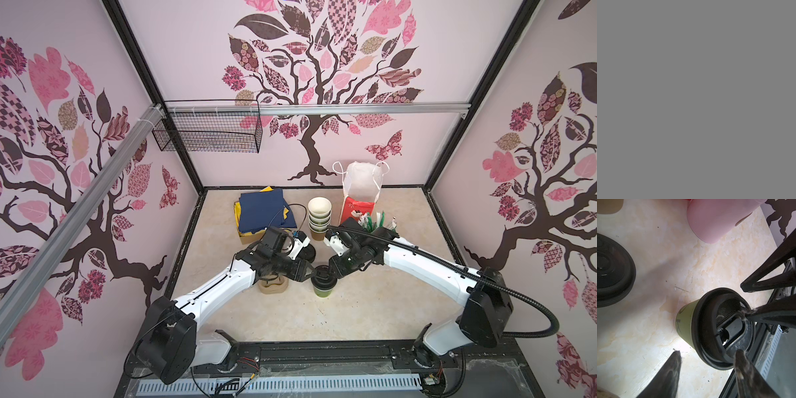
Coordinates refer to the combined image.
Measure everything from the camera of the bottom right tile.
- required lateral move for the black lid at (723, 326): right
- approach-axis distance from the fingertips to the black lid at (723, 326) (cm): 3
